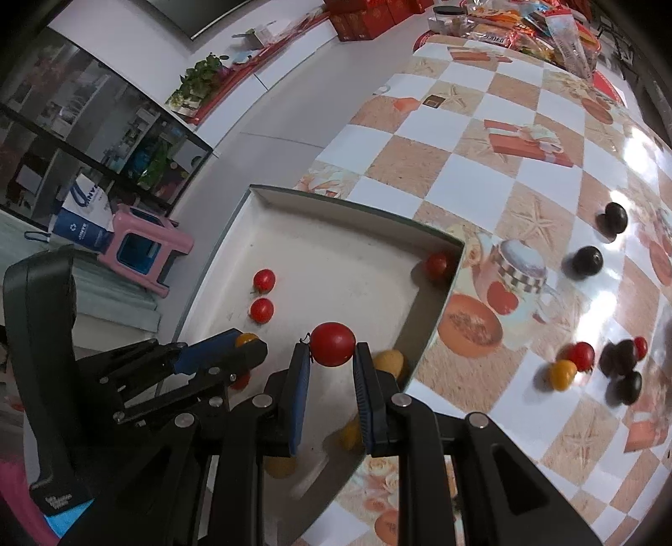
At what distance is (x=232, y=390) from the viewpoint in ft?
0.711

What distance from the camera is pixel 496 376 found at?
144mm

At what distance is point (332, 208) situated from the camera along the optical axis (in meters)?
0.205

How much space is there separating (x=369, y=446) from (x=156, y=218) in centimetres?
155.4

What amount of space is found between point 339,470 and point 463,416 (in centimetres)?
10.1

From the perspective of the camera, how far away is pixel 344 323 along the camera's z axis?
19.6 cm

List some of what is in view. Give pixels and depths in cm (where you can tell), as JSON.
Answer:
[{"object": "pink stool", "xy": [142, 248], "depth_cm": 114.1}, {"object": "checkered tablecloth", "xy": [482, 189], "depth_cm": 18.0}, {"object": "red tomato", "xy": [332, 344], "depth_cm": 11.5}, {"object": "yellow tomato", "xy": [563, 373]}]

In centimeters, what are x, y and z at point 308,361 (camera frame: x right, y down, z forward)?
(-1.0, 3.4, 11.6)

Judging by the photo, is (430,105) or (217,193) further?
(217,193)

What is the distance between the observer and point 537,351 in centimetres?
13.5

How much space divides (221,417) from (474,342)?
160 mm

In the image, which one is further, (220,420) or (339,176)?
(339,176)

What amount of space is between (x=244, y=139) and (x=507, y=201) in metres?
1.575

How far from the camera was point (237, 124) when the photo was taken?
1329mm

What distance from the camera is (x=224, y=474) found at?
1.90 inches

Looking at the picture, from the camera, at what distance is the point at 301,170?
3.465 feet

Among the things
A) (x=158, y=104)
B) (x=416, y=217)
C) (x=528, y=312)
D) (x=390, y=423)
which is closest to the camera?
(x=390, y=423)

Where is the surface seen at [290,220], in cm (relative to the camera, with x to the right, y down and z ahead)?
(-3.9, -6.6, 24.6)
